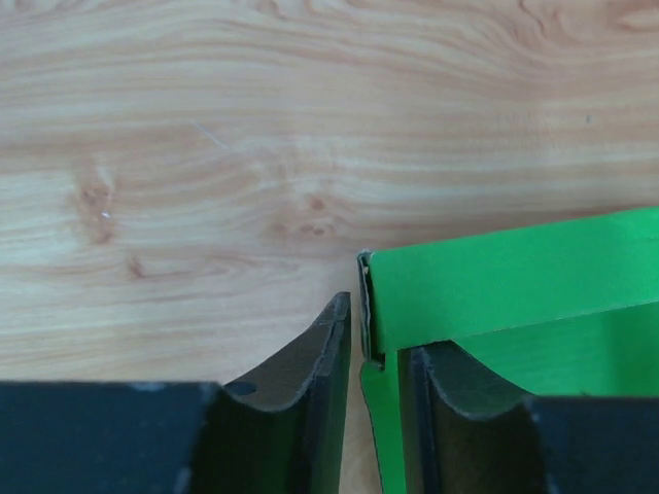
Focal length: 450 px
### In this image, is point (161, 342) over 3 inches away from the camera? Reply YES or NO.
YES

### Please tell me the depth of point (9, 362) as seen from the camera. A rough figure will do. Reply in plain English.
From the lens, point (9, 362) is about 0.19 meters away.

